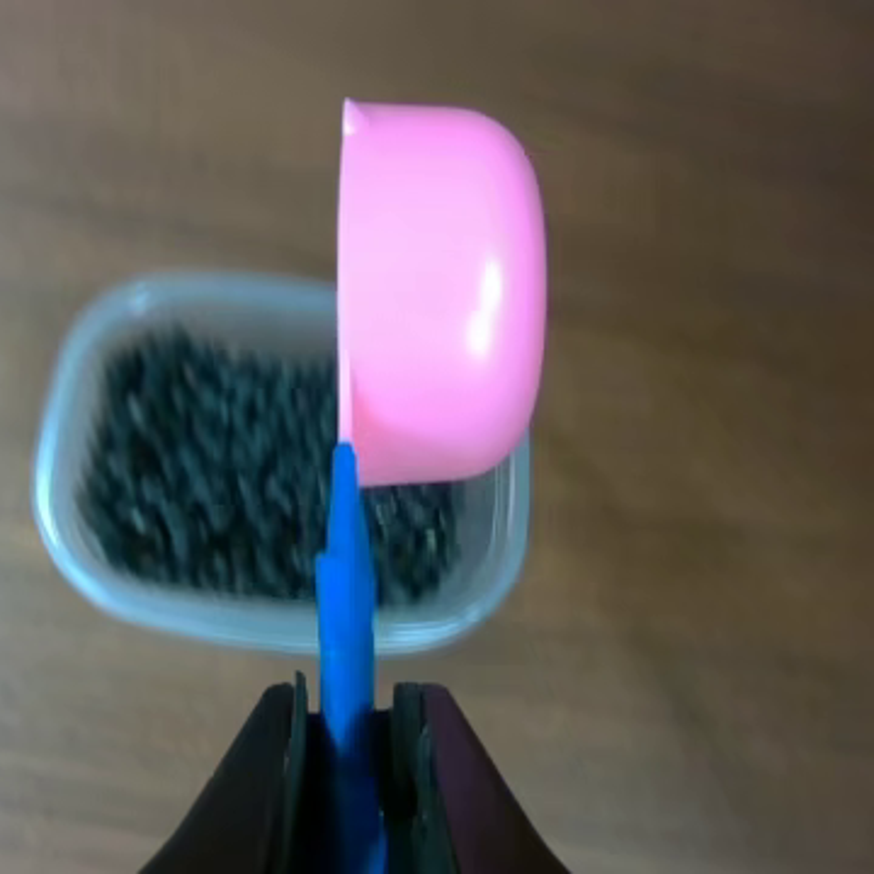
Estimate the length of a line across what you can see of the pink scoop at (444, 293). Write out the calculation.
True span ≈ 3.4 cm
Edge pixels: (338, 293), (545, 293)
Apparent span = 545 − 338 = 207 px
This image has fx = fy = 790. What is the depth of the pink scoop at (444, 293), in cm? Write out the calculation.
Depth = focal length × true span / apparent span = 790 × 3.4 / 207 = 13.0 cm
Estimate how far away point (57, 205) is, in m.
0.348
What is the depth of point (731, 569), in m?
0.352
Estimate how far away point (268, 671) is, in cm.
30.8
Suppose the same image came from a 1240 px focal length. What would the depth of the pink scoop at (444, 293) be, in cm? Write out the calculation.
Depth = focal length × true span / apparent span = 1240 × 3.4 / 207 = 20.4 cm
